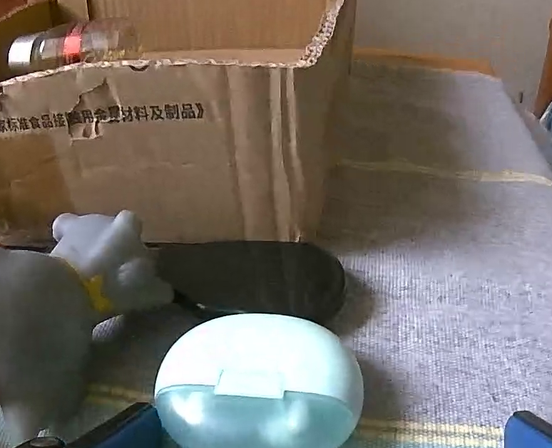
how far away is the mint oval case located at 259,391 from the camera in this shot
about 12.9 cm

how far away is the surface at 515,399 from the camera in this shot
about 14.8 cm

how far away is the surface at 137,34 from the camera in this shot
about 40.3 cm

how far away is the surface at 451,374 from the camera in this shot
about 15.9 cm

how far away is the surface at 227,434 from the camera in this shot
about 12.8 cm

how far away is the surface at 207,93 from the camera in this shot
about 16.8 cm

